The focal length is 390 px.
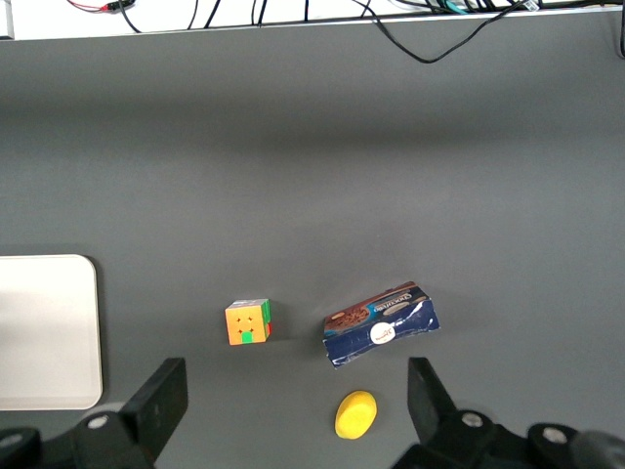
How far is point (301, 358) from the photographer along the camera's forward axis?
0.635 m

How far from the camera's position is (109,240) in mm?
635

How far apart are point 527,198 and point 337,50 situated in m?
0.380

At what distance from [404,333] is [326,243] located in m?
0.187

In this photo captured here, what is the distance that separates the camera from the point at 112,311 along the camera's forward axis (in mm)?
645

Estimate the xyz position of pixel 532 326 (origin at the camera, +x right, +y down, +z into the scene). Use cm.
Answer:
(34.4, 15.3, 62.7)

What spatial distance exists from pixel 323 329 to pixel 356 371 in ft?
0.292

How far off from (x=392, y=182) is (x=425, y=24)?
0.246 meters

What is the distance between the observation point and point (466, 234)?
0.619 m

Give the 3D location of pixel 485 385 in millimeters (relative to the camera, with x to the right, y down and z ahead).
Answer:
(273, 251, 636)

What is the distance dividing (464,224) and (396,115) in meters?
0.203

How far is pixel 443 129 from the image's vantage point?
611 mm

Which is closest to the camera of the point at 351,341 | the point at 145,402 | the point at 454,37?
the point at 145,402

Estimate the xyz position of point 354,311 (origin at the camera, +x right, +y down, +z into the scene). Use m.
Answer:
(0.056, 0.122, 0.594)

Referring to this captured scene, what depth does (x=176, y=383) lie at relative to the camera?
0.130 metres

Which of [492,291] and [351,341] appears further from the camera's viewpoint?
[492,291]

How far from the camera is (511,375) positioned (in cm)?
63.4

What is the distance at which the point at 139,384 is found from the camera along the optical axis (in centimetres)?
66.3

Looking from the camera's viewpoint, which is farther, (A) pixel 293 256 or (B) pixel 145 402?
(A) pixel 293 256

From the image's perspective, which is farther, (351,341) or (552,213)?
(552,213)

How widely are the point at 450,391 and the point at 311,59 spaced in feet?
1.927

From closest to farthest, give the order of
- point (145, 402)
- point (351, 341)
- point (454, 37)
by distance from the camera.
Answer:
point (145, 402) → point (351, 341) → point (454, 37)

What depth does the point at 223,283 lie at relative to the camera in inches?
24.91
